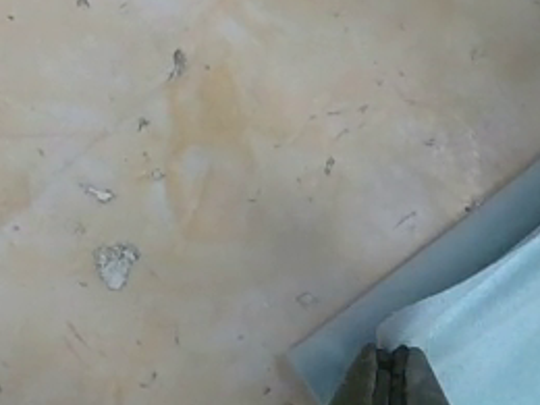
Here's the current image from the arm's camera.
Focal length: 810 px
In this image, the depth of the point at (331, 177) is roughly 6.8 inches.
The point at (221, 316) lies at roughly 6.6 inches from the camera.
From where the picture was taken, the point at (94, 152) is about 6.8 inches away.
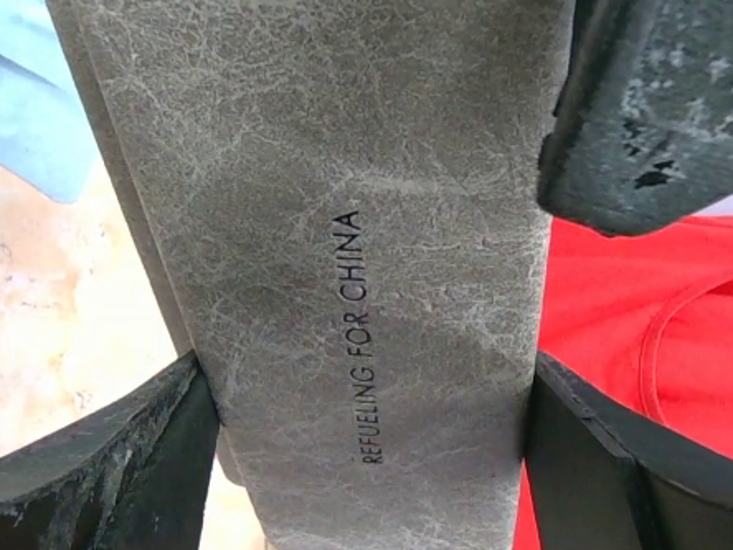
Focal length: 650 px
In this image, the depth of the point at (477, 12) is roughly 3.0 inches.
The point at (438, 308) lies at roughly 4.3 inches from the camera.
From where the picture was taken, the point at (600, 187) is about 2.4 inches away.
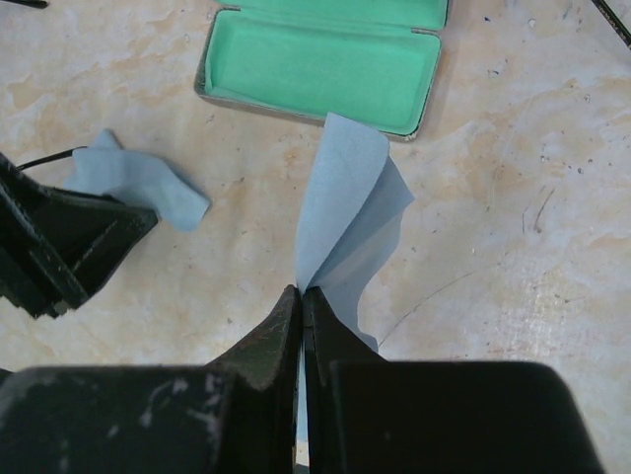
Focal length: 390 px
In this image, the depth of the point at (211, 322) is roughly 11.1 inches.
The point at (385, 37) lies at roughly 9.6 inches from the camera.
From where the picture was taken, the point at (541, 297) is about 8.9 inches away.
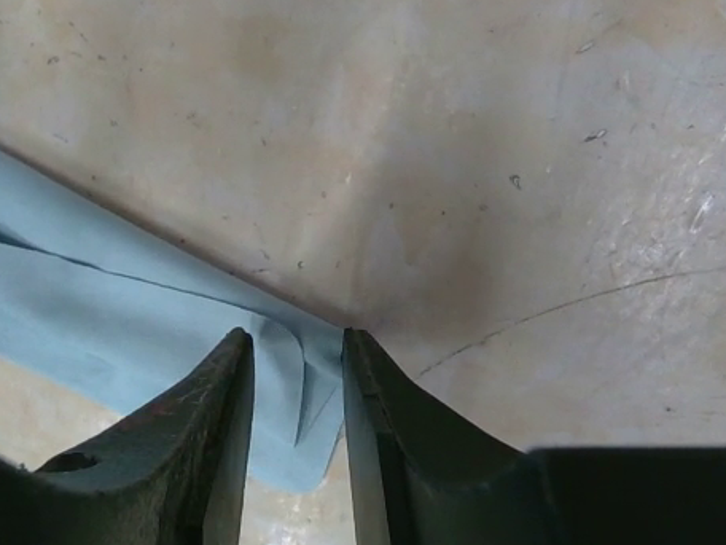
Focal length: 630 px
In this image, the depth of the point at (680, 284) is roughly 5.3 inches.
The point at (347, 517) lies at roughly 6.9 inches from the camera.
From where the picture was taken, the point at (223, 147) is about 5.8 inches away.
